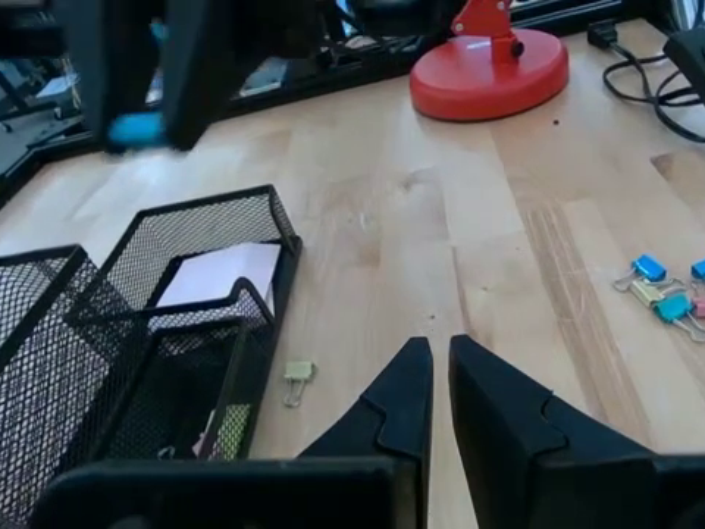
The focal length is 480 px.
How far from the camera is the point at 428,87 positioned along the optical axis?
0.421 m

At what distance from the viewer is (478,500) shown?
82 millimetres

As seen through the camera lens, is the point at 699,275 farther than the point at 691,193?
No

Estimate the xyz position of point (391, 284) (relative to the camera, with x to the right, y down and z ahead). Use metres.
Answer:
(0.024, 0.012, 0.290)

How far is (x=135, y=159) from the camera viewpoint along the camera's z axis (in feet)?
1.797

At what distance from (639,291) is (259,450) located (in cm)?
20.5

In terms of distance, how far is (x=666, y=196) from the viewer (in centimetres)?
27.4

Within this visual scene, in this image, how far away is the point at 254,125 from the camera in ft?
1.733

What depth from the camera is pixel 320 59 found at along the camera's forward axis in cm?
53.0

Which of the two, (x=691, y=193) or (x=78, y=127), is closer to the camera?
(x=691, y=193)

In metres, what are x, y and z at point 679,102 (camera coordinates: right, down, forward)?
(0.234, -0.116, 0.322)

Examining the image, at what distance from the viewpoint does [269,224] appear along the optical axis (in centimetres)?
32.5

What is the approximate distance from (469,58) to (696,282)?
0.299 meters

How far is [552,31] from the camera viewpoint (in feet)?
1.570

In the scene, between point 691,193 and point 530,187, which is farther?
point 530,187

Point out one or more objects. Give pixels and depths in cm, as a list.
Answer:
- tiny yellow clip [300,376]: 25.5 cm

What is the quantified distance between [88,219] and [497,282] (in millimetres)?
395

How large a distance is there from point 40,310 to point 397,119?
33.0 centimetres
